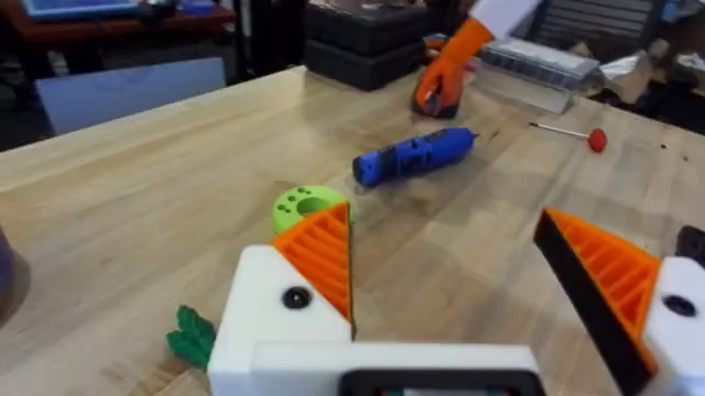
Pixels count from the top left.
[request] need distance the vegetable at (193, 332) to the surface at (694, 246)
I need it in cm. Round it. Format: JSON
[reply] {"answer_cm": 55}
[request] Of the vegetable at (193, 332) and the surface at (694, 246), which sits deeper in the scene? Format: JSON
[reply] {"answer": "surface at (694, 246)"}
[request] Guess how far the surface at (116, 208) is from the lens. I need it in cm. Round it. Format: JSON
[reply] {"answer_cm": 43}
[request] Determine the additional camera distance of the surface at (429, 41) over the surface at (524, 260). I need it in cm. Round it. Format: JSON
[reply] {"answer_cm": 46}
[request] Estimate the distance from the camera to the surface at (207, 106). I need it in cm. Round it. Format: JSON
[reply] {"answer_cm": 65}
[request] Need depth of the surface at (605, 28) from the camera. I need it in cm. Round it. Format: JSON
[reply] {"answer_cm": 136}
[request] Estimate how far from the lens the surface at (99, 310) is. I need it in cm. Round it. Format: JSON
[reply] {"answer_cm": 33}
